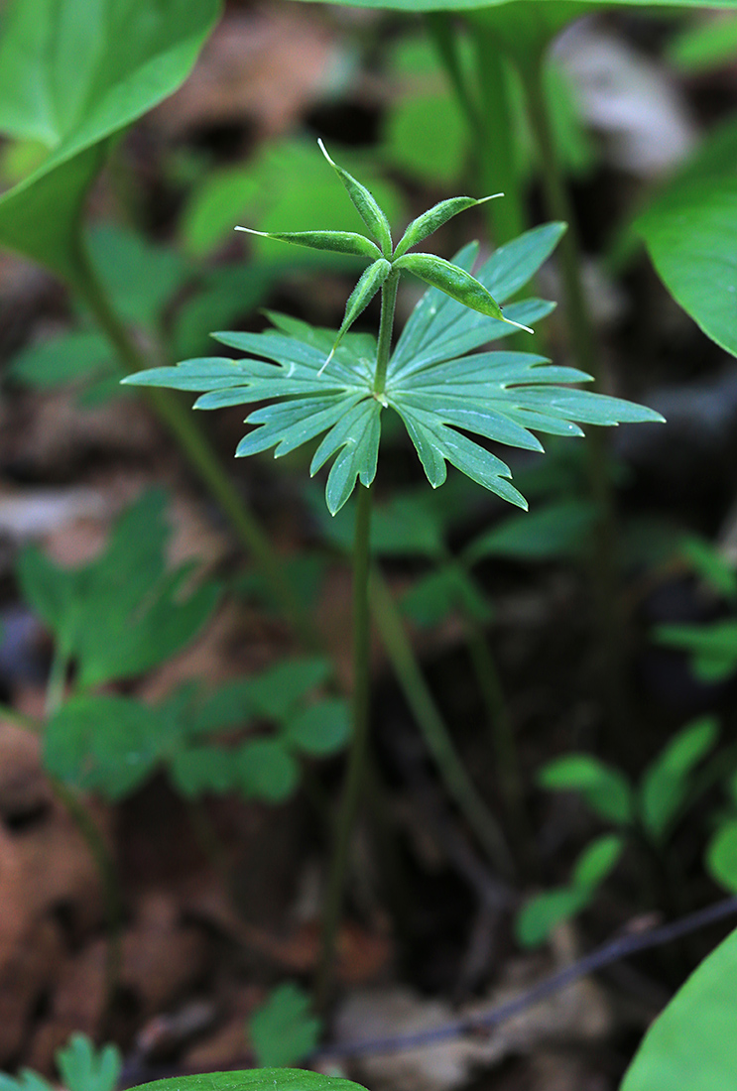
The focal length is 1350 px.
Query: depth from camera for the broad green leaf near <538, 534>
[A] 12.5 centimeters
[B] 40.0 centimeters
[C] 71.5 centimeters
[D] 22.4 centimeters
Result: D
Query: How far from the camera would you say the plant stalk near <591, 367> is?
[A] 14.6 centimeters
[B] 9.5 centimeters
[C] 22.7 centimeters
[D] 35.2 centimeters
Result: C
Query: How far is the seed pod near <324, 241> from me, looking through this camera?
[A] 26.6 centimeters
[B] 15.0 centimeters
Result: B
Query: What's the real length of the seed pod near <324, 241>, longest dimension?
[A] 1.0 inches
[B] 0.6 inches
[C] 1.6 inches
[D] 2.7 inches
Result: B
